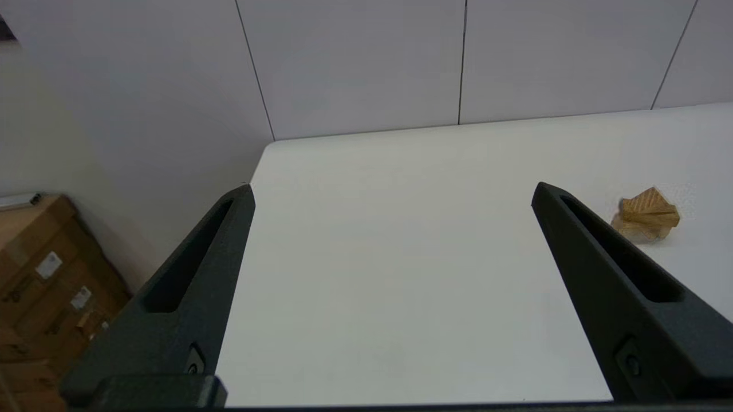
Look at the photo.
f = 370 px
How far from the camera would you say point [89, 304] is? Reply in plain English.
In this image, the depth of point [89, 304] is roughly 40.6 inches.
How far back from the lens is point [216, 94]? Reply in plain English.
The distance between the lens and point [216, 94] is 29.3 inches.
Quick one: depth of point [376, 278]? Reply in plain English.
The camera's distance to point [376, 278] comes out to 18.8 inches.
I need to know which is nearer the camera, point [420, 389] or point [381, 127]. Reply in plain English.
Weighing point [420, 389] against point [381, 127] for camera distance, the nearer is point [420, 389].
